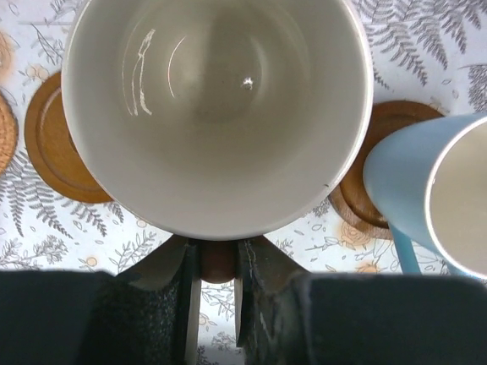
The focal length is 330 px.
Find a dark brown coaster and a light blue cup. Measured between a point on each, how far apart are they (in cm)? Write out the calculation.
Dark brown coaster: pixel (54, 157), depth ≈ 26.3 cm
Light blue cup: pixel (426, 172), depth ≈ 15.9 cm
Difference in the image plane ≈ 23.3 cm
Depth difference = 26.3 - 15.9 = 10.4 cm
Straight-line distance = √(difference in the image plane² + depth difference²) = √(23.3² + 10.4²) = 25.5 cm
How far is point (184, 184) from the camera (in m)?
0.108
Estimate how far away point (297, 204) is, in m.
0.095
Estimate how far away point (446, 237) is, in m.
0.195
